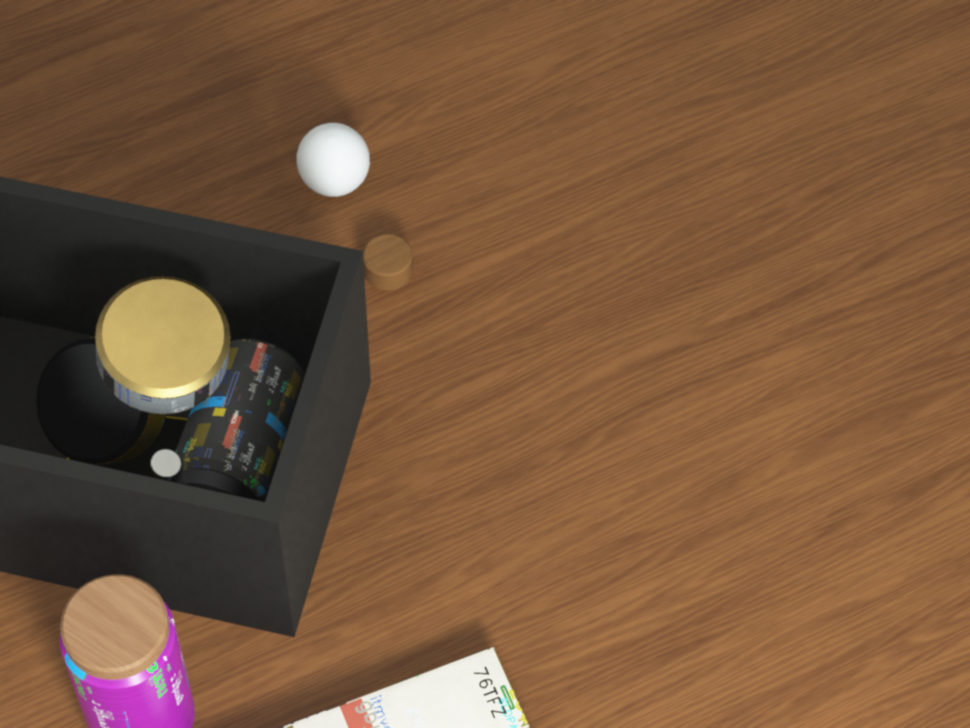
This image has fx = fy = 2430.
### Can you tell how far the can located at [162, 344] is from the camera (feet)? Return JSON.
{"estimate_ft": 5.1}

### How far does the cylinder located at [388, 262] lie from the point of view of this shot (feet)? Return JSON.
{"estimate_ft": 5.7}

### How far is the coin located at [166, 463] from me, looking through this camera (feet)? Return JSON.
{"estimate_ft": 5.0}

### I'd like the distance from the camera to the ball located at [333, 159]. (Unit: feet) Return JSON.
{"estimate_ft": 5.7}

### Tell me whether the spot at pixel [210, 535] is closer to the camera than the spot at pixel [794, 1]. Return JSON.
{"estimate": true}

### How far is the spot at pixel [133, 241] from where the picture was taken (feet)? Return JSON.
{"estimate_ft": 5.2}

### Give the depth of the spot at pixel [263, 555] relative to the camera. (Unit: feet) Return JSON.
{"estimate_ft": 4.9}

